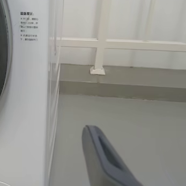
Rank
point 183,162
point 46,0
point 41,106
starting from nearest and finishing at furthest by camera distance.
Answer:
1. point 46,0
2. point 41,106
3. point 183,162

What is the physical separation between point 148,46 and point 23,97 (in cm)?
87.6

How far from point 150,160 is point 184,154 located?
0.121m

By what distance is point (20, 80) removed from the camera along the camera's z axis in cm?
43.0

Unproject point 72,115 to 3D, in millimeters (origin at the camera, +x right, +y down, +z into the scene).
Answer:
(-80, 89, 1038)

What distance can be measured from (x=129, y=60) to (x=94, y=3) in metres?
0.349

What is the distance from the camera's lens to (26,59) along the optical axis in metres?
0.417

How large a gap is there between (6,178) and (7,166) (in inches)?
1.20

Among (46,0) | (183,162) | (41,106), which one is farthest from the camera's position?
(183,162)

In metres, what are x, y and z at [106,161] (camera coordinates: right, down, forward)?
(0.004, 0.022, 0.088)

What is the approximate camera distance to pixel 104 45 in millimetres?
1180

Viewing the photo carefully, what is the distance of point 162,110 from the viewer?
1168 millimetres

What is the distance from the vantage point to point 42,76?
0.431 meters

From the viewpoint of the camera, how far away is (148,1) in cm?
118.2

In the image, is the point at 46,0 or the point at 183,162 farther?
the point at 183,162

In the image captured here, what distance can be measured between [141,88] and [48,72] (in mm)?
823

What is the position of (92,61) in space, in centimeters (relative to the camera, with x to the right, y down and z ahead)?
(-0.3, -14.3, 124.9)

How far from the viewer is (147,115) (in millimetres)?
1118

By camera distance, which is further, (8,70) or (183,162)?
(183,162)

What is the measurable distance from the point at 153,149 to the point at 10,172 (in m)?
0.541

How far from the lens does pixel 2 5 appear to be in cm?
35.1

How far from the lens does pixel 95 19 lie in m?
1.172
